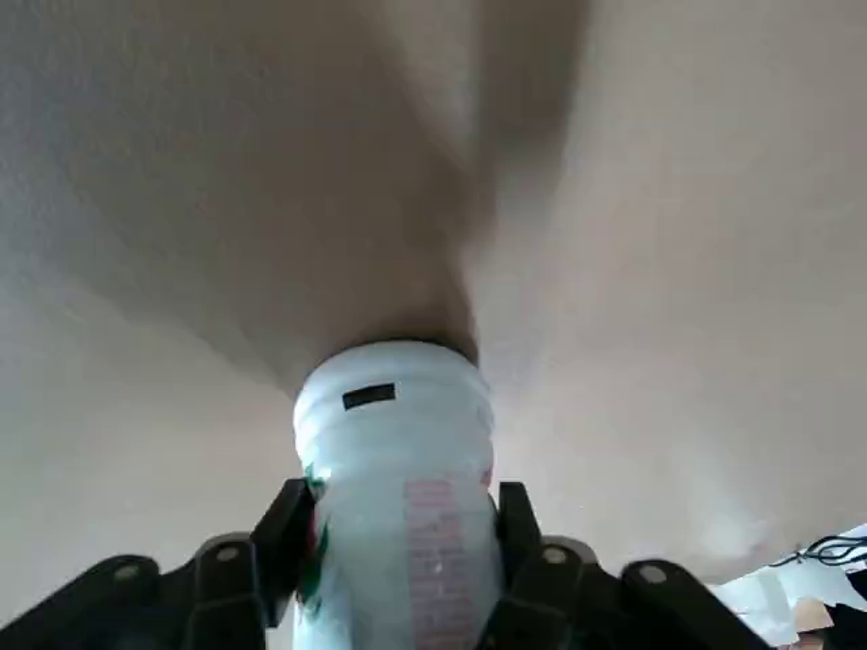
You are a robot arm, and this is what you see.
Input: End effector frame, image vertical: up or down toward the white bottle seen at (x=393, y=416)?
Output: Up
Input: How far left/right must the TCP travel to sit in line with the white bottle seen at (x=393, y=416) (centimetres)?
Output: 0.3 centimeters left
